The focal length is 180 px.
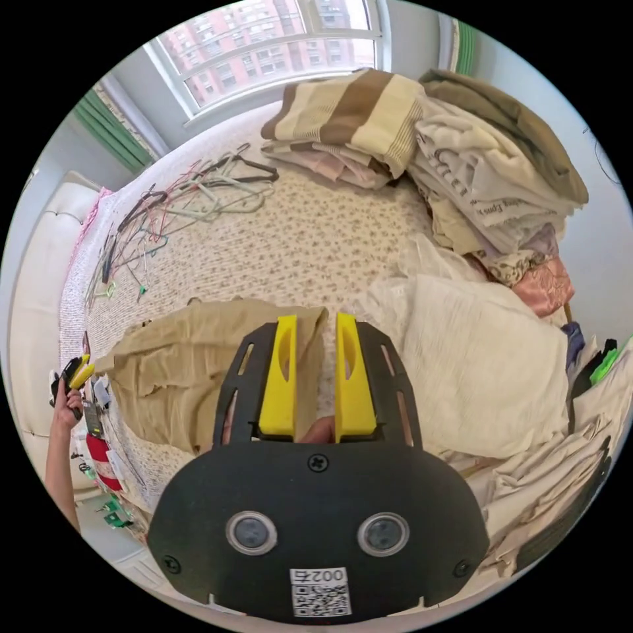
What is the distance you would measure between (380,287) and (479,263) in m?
0.256

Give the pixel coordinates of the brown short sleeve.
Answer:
(184,362)

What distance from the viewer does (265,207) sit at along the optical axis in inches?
15.09

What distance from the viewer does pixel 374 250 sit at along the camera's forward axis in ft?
1.073

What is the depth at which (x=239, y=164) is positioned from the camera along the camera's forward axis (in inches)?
16.57

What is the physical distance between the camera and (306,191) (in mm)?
374

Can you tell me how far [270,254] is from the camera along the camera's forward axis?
1.183 feet

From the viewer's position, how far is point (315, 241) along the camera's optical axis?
1.146 ft

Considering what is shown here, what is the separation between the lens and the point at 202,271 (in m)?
0.379

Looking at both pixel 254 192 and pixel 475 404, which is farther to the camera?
pixel 254 192

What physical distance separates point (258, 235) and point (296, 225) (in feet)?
0.292

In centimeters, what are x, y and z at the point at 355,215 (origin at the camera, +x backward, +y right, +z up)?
(-34.5, 7.7, 21.8)

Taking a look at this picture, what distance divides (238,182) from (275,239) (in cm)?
24.0

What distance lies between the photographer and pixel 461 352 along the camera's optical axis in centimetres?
14.6

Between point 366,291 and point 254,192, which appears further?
point 254,192

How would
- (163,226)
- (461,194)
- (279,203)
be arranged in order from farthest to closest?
(163,226), (279,203), (461,194)

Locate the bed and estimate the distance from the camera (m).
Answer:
[316, 244], 0.348 m

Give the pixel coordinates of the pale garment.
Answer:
[481, 376]

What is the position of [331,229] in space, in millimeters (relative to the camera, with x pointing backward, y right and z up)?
(-348, 27, 184)

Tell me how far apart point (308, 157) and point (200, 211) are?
1.133 feet
